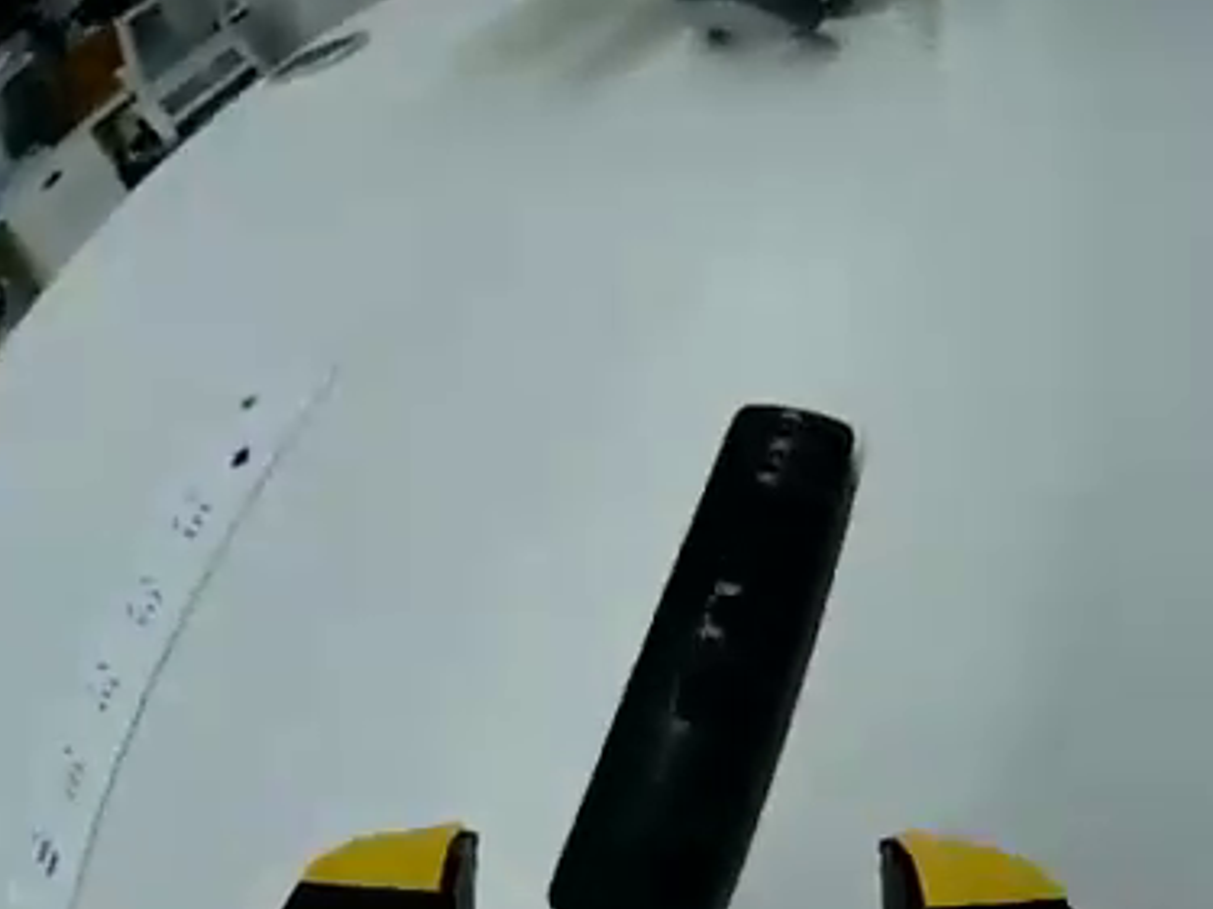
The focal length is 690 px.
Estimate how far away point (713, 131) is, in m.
0.317
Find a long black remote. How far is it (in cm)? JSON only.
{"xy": [677, 787], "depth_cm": 15.4}
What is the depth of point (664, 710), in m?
0.164
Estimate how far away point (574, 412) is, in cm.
23.2
